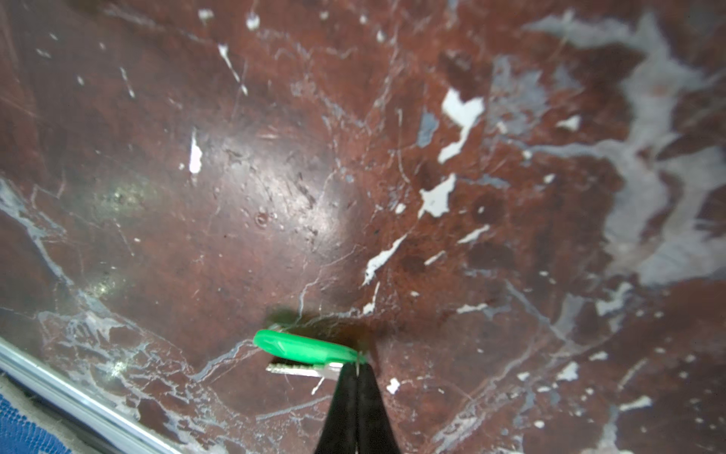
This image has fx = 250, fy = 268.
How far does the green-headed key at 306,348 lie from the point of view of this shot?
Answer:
10.4 cm
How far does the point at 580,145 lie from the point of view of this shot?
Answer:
6.9 cm
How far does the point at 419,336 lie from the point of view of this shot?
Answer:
10.2 cm
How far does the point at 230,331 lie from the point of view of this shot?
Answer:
11.9 cm
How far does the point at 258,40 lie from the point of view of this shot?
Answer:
7.3 cm
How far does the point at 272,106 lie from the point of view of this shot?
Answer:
7.9 cm
